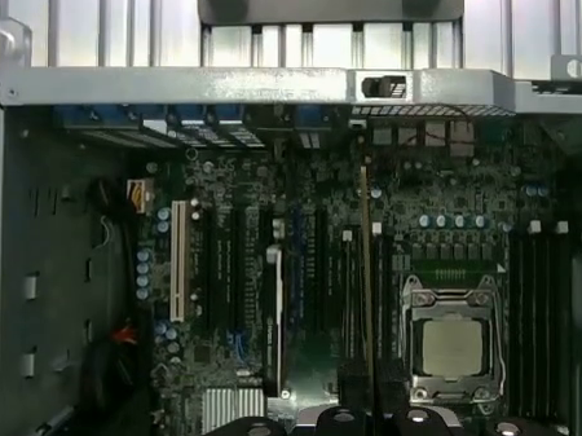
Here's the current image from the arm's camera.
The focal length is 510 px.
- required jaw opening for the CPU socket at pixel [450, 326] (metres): 0.071
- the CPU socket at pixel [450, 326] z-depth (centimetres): 37.3
